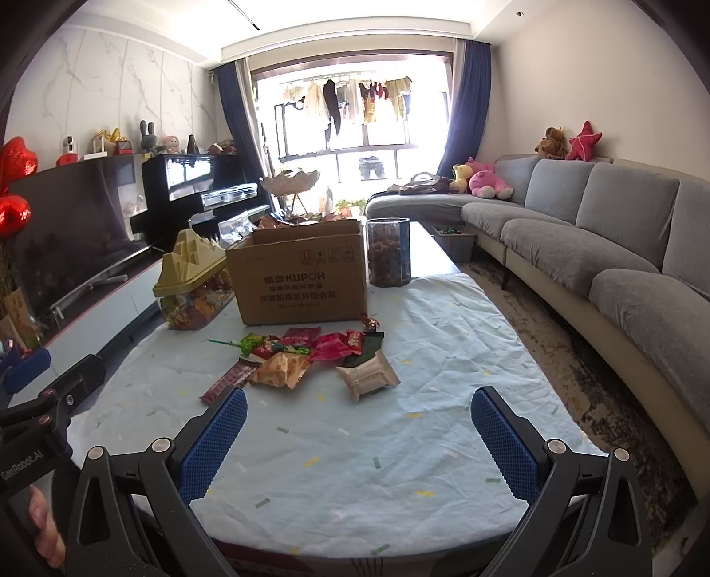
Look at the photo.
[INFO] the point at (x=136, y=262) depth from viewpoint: 134.8 cm
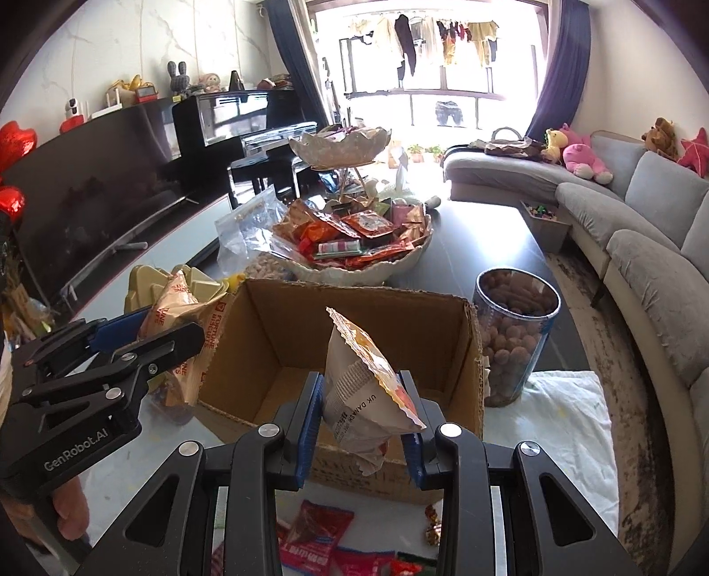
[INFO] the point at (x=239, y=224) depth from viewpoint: 46.1 cm
